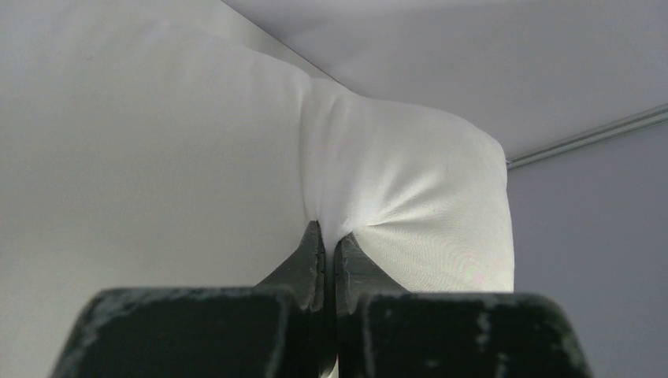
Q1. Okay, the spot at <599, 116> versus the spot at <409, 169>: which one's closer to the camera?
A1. the spot at <409, 169>

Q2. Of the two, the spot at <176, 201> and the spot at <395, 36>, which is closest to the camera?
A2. the spot at <176, 201>

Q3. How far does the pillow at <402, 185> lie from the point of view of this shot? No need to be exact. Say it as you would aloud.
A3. sixteen centimetres

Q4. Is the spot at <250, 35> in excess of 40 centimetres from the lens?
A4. yep

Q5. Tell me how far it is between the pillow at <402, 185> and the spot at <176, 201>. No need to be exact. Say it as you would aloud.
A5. twenty-six centimetres

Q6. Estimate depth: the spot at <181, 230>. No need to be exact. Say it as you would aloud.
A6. thirty-three centimetres

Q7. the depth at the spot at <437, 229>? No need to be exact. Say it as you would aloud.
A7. sixteen centimetres

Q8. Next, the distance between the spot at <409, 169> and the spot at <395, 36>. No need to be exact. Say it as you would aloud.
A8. fifty-two centimetres

